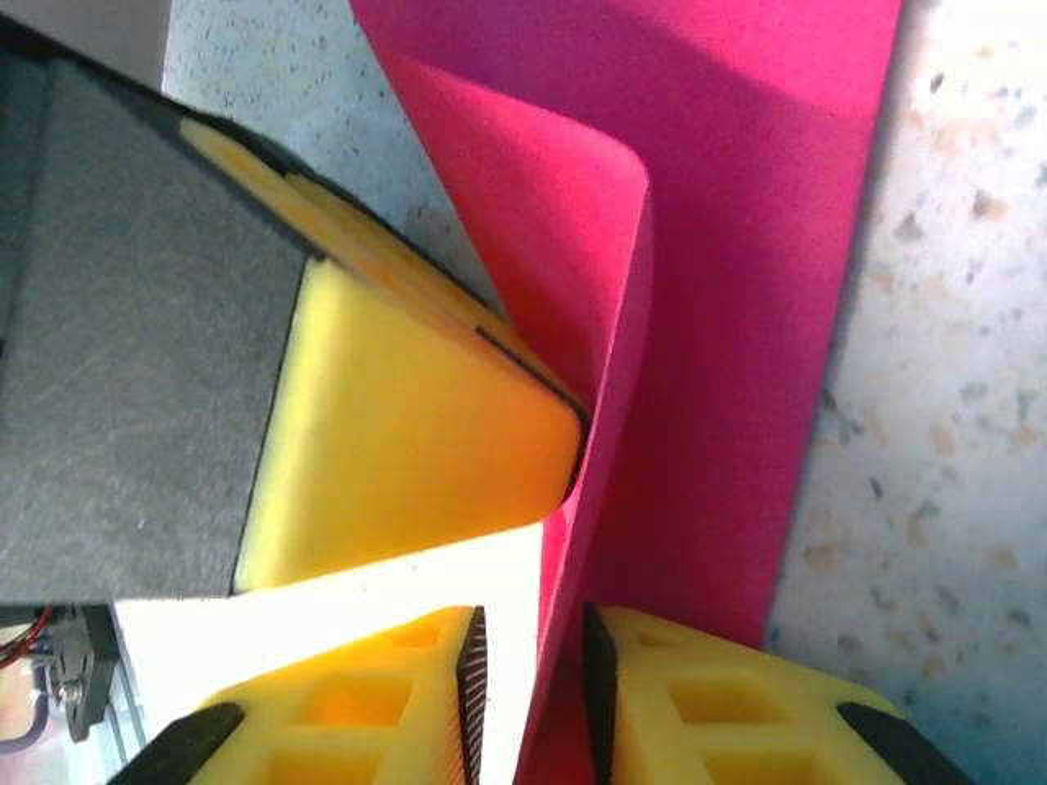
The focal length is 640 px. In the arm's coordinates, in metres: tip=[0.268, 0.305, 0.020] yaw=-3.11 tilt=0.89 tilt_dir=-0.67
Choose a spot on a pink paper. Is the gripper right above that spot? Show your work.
Pink paper: at (648, 162)
Where the gripper would land: (553, 631)
Error right in the image ≈ 0.014 m
Error up in the image ≈ 0.070 m
Image right, in the arm's axes = (cos(yaw), sin(yaw)) = (cos(-3.11), sin(-3.11)) = (-1.000, -0.032)
Image up, in the arm's axes = (-sin(yaw), cos(yaw)) = (0.032, -1.000)
Move = error right × image right + error up × image up = 0.014 × (-1.000, -0.032) + 0.070 × (0.032, -1.000) = (-0.012, -0.070) m
New position = tip + move = (0.268, 0.305) + (-0.012, -0.070) = (0.256, 0.235) m
Distance to move = √((-0.012)² + (-0.070)²) = 0.071 m
Lined up (within 0.02 m)? 0.071 ≥ 0.02, so no
